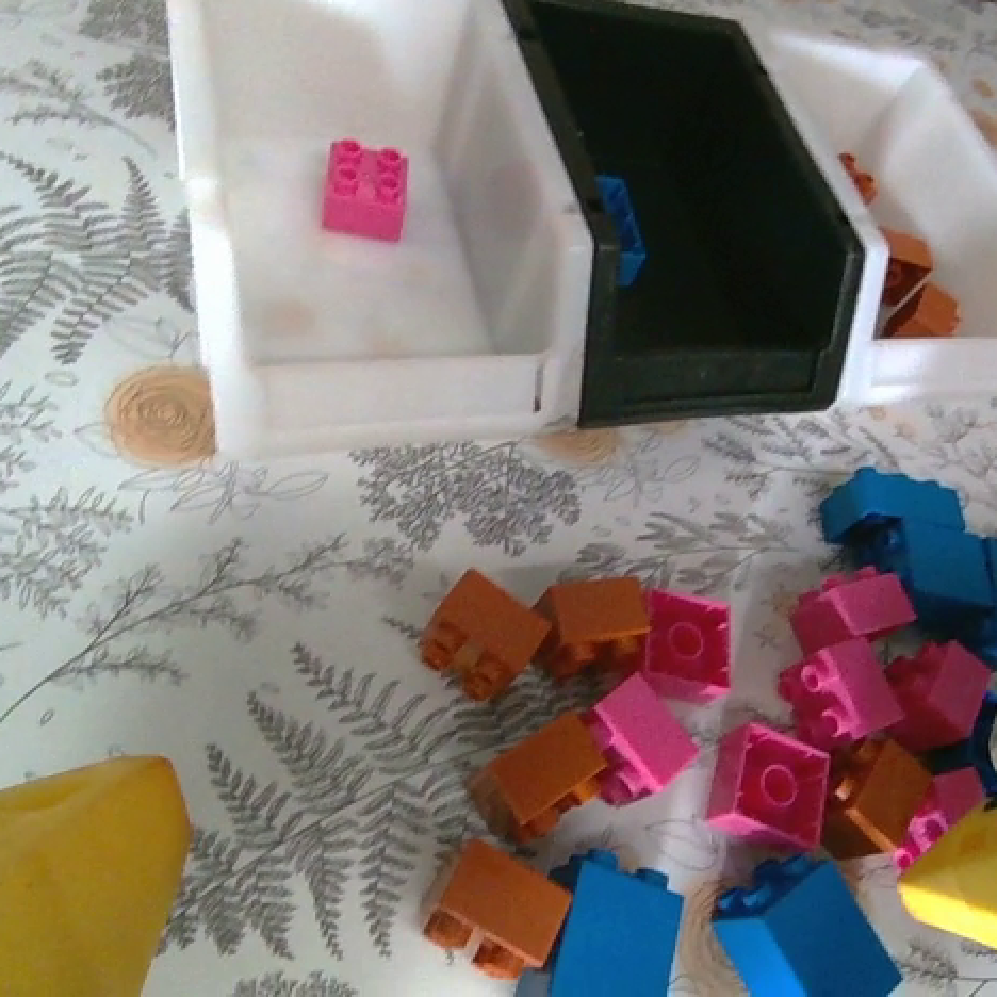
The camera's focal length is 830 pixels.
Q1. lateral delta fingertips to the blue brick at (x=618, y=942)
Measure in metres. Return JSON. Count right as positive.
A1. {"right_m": 0.008}

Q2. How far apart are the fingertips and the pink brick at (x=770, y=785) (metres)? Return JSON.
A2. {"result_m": 0.198}

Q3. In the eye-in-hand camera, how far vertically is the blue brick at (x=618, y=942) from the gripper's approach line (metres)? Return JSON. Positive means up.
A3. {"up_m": -0.133}

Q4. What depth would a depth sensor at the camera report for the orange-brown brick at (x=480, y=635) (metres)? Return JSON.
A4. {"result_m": 0.248}

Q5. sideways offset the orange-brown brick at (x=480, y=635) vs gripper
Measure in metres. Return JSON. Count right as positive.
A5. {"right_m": -0.032}

